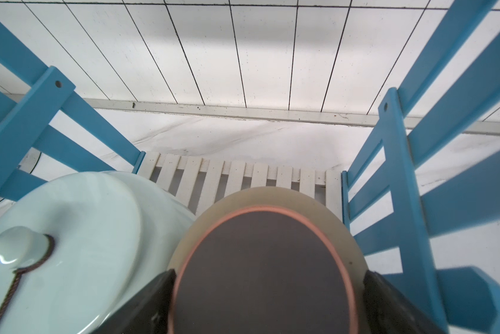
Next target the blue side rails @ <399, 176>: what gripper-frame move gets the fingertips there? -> 83 millimetres to the right, 26 millimetres up, 52 millimetres forward
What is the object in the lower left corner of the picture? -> A pale green lid with a round knob
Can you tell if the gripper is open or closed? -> The gripper looks open, with its dark fingers set apart on either side of the round object at the bottom.
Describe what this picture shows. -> A wrist camera looks down on a slatted white surface between blue slatted sides, with a pale green lidded container and a round dark-topped object in front of a white panelled wall.
